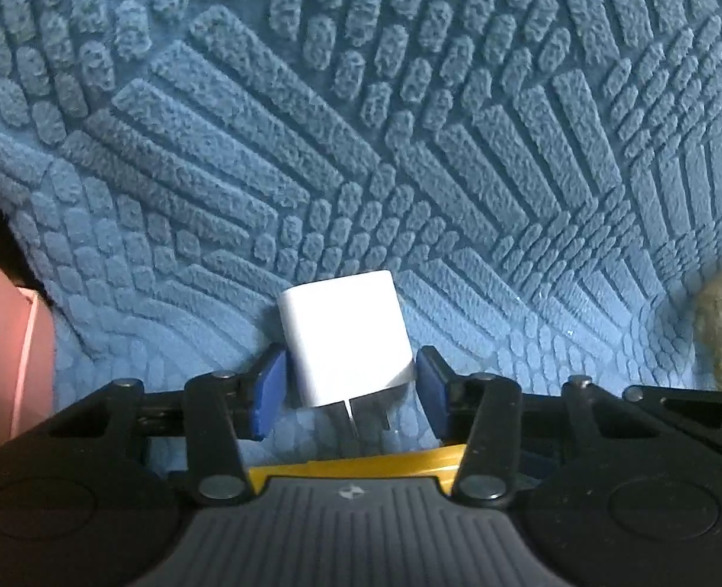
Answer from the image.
Input: What depth does the camera see the blue textured cloth near (414, 87) at?
Output: approx. 9.7 centimeters
Input: What's the 3D distance the blue textured cloth near (414, 87) to the spot at pixel (311, 422)?
Output: approx. 12.3 centimeters
Input: In the actual world, the spot at pixel (676, 172) is how far from the white plug adapter near (346, 339)?
Output: approx. 13.8 centimeters
Input: Tell me: the spot at pixel (676, 172) or the spot at pixel (493, 32), which is nearer the camera?
Output: the spot at pixel (493, 32)
Input: Let me know how far beyond the spot at pixel (289, 63) the spot at pixel (424, 446) sits along the viewing direction.
Output: approx. 8.3 centimeters
